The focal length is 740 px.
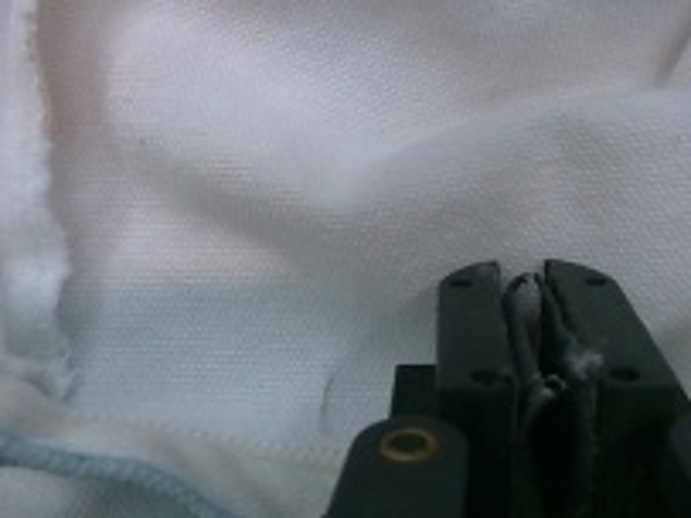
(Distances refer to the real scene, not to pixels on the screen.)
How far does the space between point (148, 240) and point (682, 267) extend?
0.082 meters

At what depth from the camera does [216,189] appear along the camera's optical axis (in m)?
0.123

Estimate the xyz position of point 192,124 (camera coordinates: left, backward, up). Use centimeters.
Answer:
(2.5, -12.8, 2.2)

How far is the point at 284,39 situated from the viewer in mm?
130

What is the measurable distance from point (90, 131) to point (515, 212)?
0.071 m

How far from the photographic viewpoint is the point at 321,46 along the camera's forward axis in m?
0.129

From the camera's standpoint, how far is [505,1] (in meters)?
0.119

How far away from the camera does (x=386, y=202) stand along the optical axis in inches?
4.53

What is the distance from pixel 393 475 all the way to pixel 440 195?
57 millimetres

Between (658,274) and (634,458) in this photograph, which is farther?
(658,274)

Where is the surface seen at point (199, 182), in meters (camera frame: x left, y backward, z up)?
(0.023, -0.124, 0.012)

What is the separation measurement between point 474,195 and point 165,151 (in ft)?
0.169

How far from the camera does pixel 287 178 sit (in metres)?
0.120

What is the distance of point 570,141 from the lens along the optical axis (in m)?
0.108

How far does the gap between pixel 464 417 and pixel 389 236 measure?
0.047 metres

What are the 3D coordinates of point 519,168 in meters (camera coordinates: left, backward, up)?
(-0.027, -0.110, 0.014)

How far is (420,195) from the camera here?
0.372ft

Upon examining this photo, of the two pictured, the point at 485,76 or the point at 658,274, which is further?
the point at 485,76

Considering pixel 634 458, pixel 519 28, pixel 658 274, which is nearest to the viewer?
pixel 634 458

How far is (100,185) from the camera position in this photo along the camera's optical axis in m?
0.126

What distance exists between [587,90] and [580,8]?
0.045 ft

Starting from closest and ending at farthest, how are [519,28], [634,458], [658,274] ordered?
1. [634,458]
2. [658,274]
3. [519,28]
